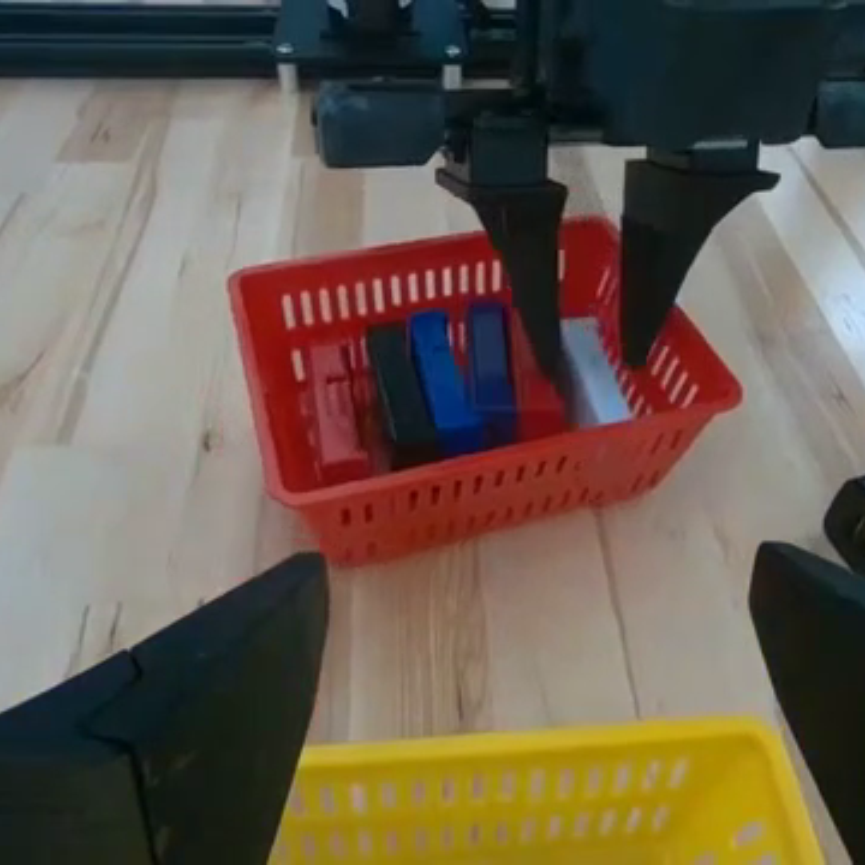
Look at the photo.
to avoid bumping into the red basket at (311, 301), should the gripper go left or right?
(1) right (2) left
(1)
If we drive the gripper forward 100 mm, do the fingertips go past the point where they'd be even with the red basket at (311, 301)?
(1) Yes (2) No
(2)
